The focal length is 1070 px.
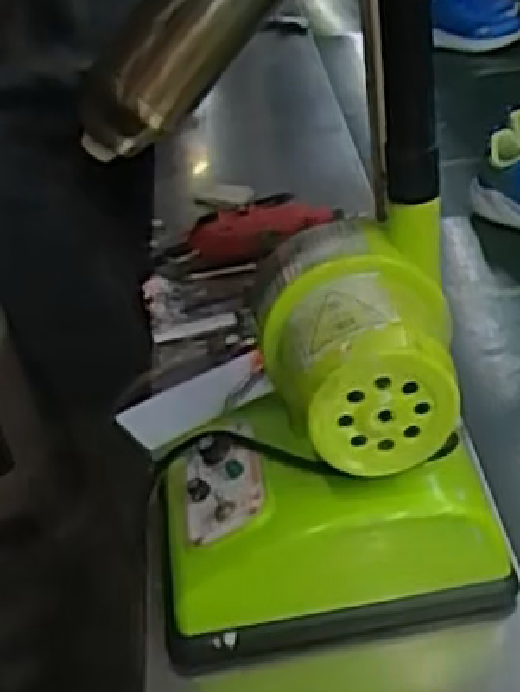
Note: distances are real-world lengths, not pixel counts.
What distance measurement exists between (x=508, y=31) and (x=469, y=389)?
3.079 feet

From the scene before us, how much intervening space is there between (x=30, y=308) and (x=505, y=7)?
109.7 cm

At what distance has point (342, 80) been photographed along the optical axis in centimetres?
177.3

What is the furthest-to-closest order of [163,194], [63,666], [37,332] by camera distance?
[37,332] → [63,666] → [163,194]

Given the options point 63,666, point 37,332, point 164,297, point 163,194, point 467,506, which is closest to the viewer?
point 467,506

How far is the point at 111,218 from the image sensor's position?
198.2 centimetres

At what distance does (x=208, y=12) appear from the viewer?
22.87 inches

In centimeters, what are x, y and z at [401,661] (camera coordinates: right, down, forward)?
(10.1, 22.4, 75.5)

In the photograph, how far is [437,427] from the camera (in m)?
0.668

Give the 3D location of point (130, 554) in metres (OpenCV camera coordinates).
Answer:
(-0.204, 0.331, 1.719)

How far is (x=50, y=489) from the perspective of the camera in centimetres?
176.0

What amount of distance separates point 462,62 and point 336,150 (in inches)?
15.98

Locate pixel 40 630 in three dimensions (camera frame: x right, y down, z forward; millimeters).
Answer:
(-334, 436, 1669)

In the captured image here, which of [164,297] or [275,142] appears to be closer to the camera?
[164,297]

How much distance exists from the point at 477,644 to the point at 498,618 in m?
0.026

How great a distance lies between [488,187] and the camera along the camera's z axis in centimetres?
119.5

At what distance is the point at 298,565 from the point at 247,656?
0.257 ft

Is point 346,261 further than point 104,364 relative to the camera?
No

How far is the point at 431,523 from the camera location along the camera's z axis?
68.2 cm

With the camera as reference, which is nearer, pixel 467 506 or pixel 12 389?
pixel 467 506

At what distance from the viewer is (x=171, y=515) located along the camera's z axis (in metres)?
0.768

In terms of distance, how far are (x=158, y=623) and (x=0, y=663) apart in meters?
0.942

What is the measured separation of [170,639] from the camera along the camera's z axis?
726 millimetres
